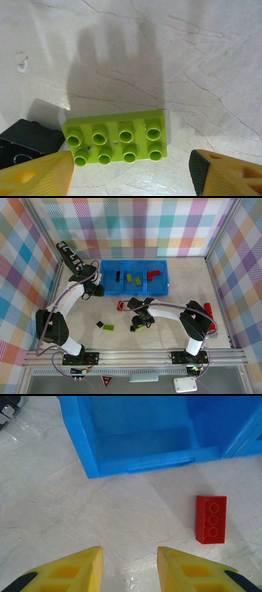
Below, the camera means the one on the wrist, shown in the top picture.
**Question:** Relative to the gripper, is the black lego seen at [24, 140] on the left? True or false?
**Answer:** true

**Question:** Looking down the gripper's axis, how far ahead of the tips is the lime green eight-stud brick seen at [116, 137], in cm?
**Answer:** 1

